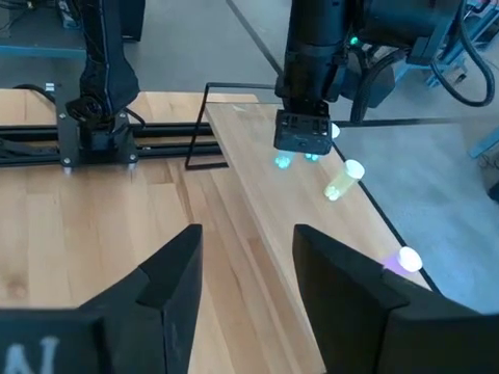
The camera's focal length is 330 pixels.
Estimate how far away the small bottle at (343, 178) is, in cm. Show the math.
Physical size ≈ 6.4 cm
Edges: (326, 196), (359, 164)
Size in the image = sqrt((359 - 326)^2 + (196 - 164)^2) = 46 px
Distance = focal length * physical size / size in the image = 330 * 6.4 / 46 = 45.9 cm
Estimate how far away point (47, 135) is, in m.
0.57
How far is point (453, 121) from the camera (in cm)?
317.1
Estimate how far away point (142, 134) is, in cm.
64.1
